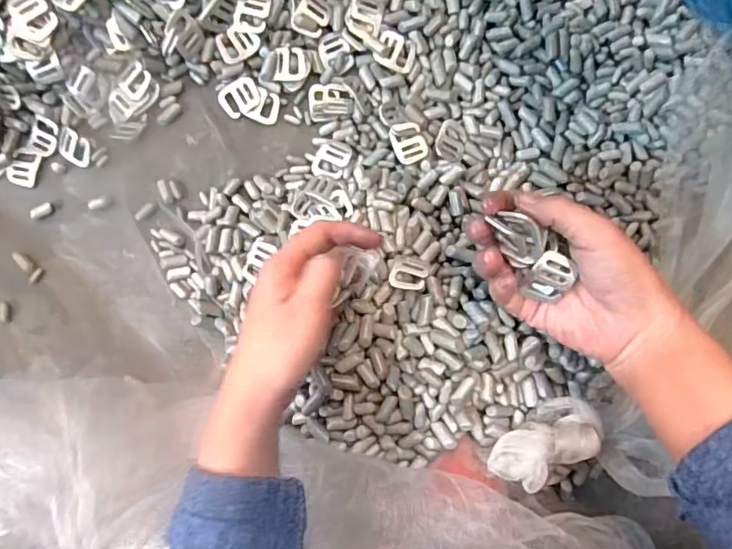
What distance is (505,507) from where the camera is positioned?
34.0cm

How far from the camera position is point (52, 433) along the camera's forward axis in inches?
13.97

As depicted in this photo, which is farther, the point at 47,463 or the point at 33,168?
the point at 33,168

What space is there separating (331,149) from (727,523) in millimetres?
344

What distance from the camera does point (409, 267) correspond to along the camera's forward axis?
38.2cm

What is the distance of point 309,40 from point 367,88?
62mm

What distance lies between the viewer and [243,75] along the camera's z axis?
0.424 m

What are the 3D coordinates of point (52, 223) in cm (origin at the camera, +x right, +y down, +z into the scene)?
(-26.6, -4.3, 43.4)

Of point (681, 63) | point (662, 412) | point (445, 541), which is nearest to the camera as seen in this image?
point (662, 412)

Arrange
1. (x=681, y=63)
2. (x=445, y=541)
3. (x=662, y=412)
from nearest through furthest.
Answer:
(x=662, y=412), (x=445, y=541), (x=681, y=63)

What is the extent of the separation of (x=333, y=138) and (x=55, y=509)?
0.330 m

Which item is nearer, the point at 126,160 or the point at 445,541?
the point at 445,541

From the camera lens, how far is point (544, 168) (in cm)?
42.3

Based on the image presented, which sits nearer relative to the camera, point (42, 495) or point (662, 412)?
point (662, 412)

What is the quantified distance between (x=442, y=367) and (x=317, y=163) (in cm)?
19.1

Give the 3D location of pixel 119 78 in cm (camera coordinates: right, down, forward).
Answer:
(-20.2, -16.1, 41.7)

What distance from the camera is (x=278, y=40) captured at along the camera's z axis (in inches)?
16.71

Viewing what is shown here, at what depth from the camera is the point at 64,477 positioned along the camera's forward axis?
34.2 centimetres

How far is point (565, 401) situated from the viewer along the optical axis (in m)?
0.368

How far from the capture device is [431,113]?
1.433 feet

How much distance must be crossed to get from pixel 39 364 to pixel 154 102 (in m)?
0.238

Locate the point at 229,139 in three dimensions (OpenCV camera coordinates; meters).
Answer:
(-0.114, -0.113, 0.430)

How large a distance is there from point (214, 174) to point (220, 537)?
276mm
